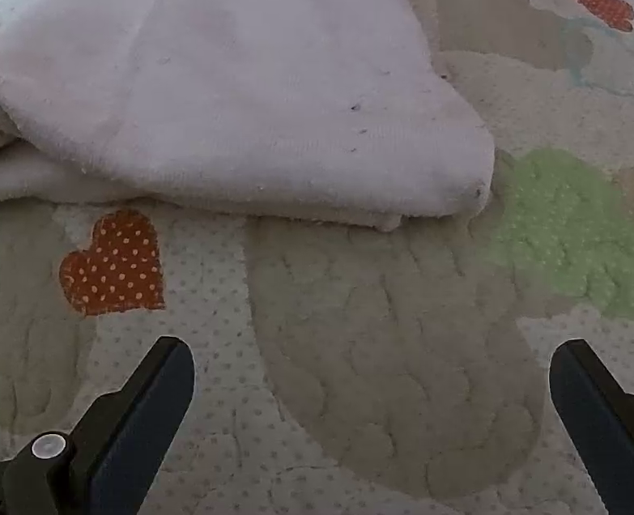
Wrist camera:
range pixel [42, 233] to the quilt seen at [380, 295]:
128 mm
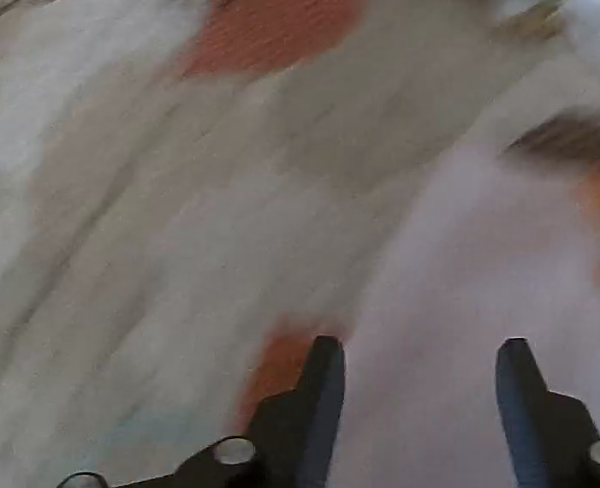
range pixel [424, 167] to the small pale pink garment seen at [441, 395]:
86 mm
